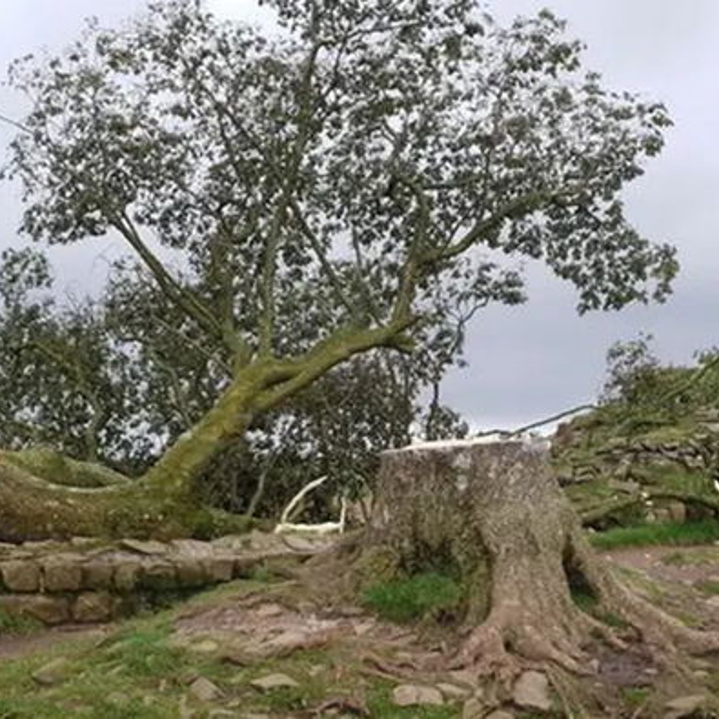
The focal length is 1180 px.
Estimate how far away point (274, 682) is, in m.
5.320
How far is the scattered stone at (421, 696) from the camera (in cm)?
522.9
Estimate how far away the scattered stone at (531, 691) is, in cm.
527.7
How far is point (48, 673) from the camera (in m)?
5.574
